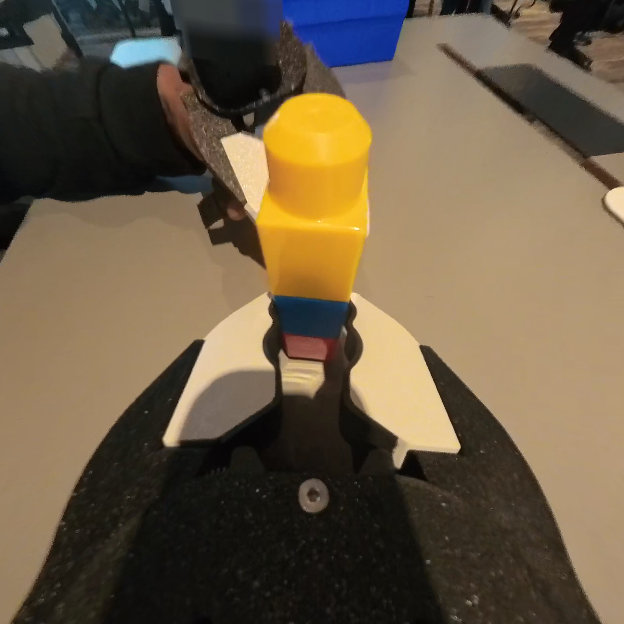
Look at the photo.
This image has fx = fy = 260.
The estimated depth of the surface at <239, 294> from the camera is 209 mm.
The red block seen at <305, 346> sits 151 mm from the camera.
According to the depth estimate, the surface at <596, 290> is 206 mm from the camera.
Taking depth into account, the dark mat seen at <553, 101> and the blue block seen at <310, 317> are 511 mm apart.
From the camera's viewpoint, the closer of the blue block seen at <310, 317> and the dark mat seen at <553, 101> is the blue block.
